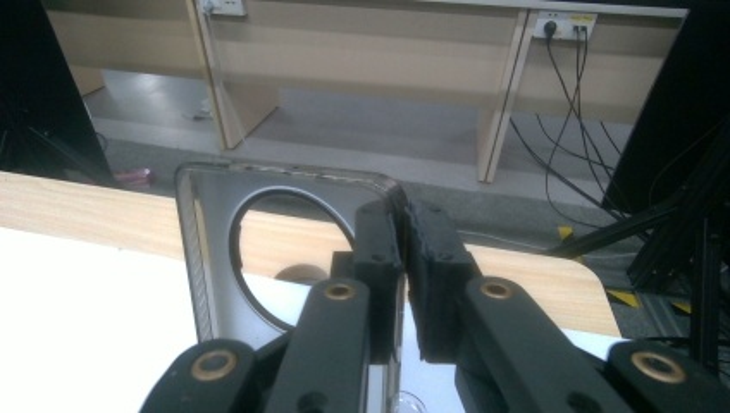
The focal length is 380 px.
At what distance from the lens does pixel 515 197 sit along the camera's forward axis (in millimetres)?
1546

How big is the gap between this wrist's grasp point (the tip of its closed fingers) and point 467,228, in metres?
1.333

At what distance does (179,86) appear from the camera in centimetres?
238.4

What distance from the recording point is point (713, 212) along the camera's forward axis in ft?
3.073

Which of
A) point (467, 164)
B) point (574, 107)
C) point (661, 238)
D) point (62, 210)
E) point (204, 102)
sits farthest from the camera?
point (204, 102)

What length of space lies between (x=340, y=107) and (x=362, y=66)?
0.782 meters

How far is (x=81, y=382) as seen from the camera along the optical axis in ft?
0.731

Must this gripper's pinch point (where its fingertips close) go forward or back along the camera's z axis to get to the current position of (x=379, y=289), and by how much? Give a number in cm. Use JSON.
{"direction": "back", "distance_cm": 3.4}

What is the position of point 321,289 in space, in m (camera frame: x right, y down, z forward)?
(-0.008, 0.016, 0.071)

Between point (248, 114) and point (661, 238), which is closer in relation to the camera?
point (661, 238)

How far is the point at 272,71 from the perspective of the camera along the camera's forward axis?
150.9 centimetres

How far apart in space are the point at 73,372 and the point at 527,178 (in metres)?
1.710

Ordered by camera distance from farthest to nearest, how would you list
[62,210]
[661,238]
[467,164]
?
[467,164] > [661,238] > [62,210]

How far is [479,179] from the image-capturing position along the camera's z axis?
64.42 inches

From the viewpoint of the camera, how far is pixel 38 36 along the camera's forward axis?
1.047 m

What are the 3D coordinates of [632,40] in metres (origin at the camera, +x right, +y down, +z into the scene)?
(0.847, -0.527, 1.174)

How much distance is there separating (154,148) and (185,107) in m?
0.481

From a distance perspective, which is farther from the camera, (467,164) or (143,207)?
(467,164)

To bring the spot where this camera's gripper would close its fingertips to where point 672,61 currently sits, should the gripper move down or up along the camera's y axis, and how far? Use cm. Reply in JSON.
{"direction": "up", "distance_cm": 37.1}

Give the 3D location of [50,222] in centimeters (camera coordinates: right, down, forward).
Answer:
(-30.9, 1.6, 36.6)

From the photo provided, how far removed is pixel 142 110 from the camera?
82.19 inches

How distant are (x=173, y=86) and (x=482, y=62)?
77.56 inches

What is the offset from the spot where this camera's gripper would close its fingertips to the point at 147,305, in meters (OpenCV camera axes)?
(-0.166, 0.065, 0.156)

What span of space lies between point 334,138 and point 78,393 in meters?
1.747

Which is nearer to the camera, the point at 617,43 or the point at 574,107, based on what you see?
the point at 617,43

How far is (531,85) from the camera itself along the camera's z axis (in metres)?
1.331

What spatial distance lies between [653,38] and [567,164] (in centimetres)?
67.8
